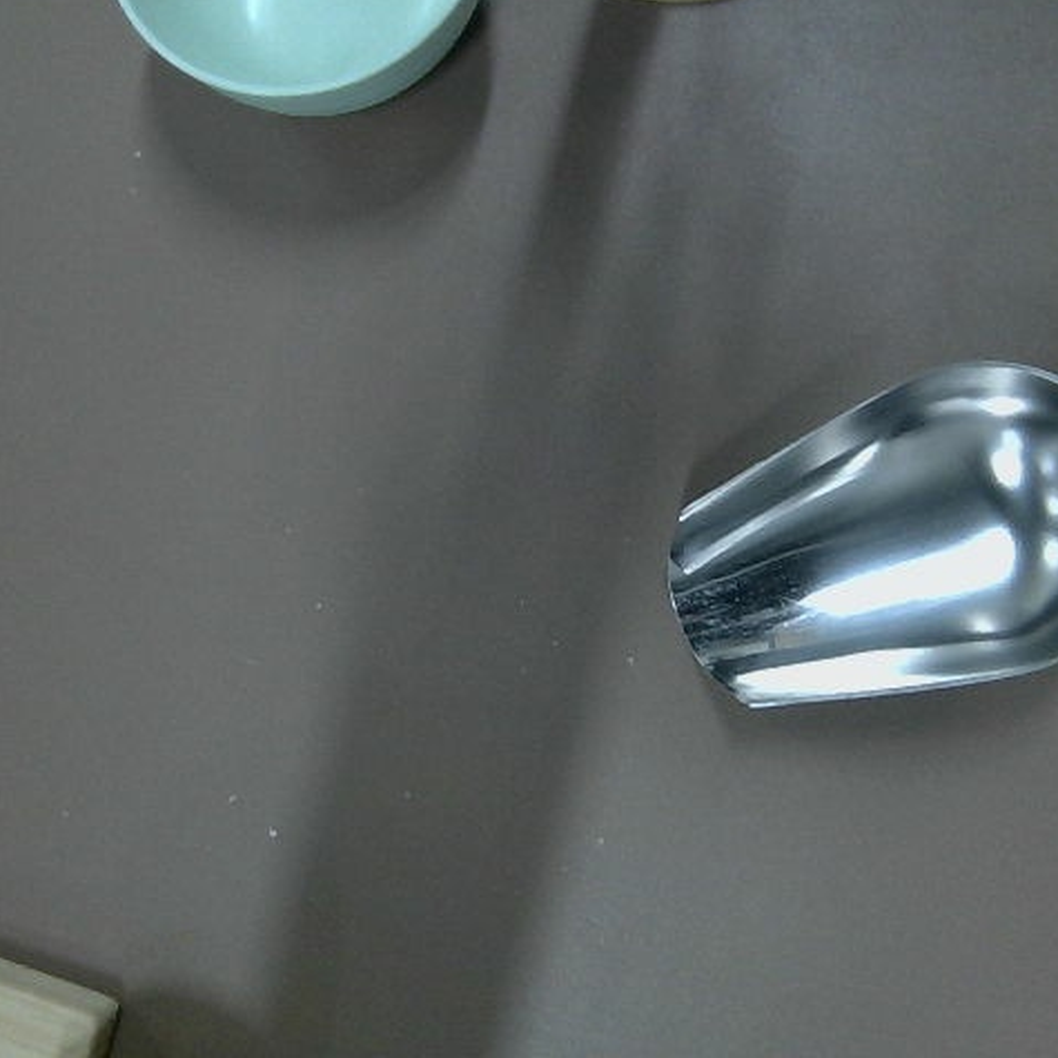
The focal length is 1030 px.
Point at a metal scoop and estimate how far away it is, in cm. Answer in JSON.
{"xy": [954, 535], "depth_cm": 33.2}
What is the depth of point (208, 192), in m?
0.393
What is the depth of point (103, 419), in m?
0.391
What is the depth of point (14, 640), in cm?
38.8
